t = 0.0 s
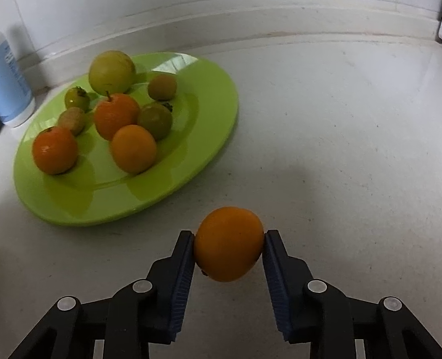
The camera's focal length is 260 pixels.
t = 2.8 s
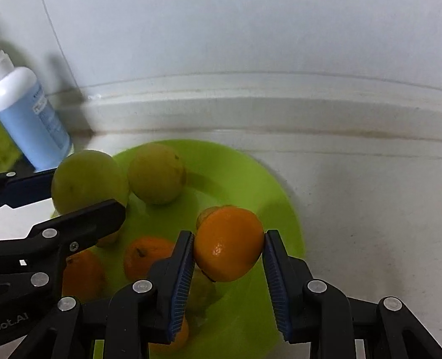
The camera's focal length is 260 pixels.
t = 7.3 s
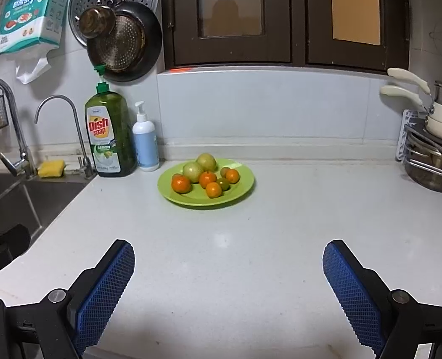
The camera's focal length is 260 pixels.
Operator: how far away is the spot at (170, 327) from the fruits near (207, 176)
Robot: approximately 34.5cm
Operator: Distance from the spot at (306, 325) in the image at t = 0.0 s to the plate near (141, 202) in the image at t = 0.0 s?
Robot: approximately 11.8cm
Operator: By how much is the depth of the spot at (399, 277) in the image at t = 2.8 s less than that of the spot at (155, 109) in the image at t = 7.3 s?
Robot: 54.1cm
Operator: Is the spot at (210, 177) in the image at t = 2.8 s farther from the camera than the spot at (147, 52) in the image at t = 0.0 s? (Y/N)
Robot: N
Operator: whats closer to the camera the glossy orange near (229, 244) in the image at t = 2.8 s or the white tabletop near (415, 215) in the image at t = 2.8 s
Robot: the glossy orange
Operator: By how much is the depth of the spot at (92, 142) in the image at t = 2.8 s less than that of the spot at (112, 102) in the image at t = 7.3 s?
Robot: 28.2cm
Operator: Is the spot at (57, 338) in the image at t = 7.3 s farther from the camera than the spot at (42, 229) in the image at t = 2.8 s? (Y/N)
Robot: N
